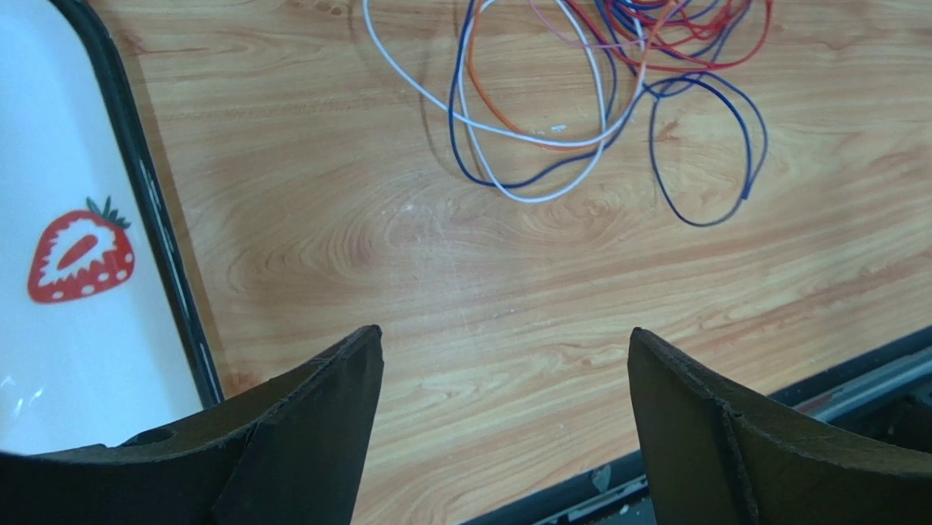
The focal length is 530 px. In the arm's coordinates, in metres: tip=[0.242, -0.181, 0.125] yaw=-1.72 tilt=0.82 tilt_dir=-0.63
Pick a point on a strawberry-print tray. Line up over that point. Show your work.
Strawberry-print tray: pixel (98, 372)
Going straight down, the gripper lands at: (397, 276)
Offset right in the picture ≈ -0.121 m
Offset up in the picture ≈ -0.029 m
Picture right, in the arm's axes = (cos(yaw), sin(yaw)) = (cos(-1.72), sin(-1.72)) = (-0.149, -0.989)
Picture up, in the arm's axes = (-sin(yaw), cos(yaw)) = (0.989, -0.149)
Move = offset right · picture right + offset up · picture up = -0.121 · (-0.149, -0.989) + (-0.029) · (0.989, -0.149) = (-0.011, 0.124) m
Goal = tip + move = (0.242, -0.181) + (-0.011, 0.124) = (0.231, -0.057) m
Distance to move = √((-0.011)² + 0.124²) = 0.124 m
Lined up to begin with (within 0.02 m)? 0.124 ≥ 0.02, so no
